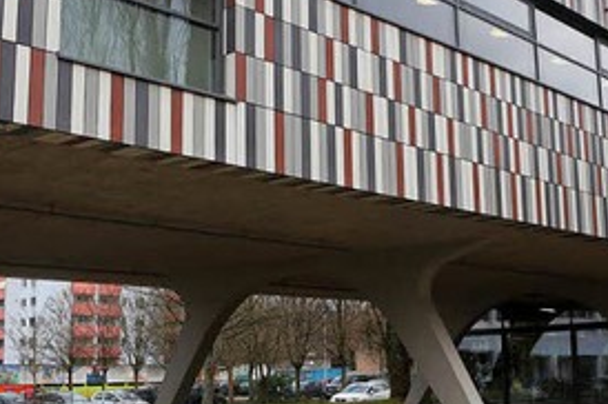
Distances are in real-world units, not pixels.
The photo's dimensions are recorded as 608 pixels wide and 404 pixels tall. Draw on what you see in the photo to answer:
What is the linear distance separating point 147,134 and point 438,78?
6653mm

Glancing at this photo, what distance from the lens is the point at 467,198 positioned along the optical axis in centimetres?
1659

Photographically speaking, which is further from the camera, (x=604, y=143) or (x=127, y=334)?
(x=127, y=334)

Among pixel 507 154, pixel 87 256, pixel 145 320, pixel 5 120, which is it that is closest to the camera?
pixel 5 120

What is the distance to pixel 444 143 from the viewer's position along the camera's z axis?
16358 mm

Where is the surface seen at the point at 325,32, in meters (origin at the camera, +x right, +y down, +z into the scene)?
(0.33, -2.61, 14.50)

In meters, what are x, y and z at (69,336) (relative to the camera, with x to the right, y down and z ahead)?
(-14.47, 8.31, 59.17)

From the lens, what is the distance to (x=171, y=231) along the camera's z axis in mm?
18852

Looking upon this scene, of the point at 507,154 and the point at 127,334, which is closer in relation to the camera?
the point at 507,154

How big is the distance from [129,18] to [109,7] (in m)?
0.30

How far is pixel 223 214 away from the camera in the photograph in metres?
16.9

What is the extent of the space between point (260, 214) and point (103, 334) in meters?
52.7

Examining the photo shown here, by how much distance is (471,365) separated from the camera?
35.2 m

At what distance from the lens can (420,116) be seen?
15949mm

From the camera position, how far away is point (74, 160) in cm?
1279

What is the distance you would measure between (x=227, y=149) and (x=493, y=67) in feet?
24.2

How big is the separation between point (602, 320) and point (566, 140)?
14.2m

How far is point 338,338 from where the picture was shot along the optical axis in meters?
49.3

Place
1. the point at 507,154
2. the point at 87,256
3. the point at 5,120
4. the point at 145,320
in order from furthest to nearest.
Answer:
the point at 145,320 → the point at 87,256 → the point at 507,154 → the point at 5,120

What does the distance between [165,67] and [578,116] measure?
11028mm

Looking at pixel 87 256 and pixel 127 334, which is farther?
pixel 127 334

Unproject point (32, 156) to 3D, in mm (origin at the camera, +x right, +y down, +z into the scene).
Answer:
(-3546, -596, 12480)

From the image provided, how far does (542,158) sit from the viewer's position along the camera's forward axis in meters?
18.7
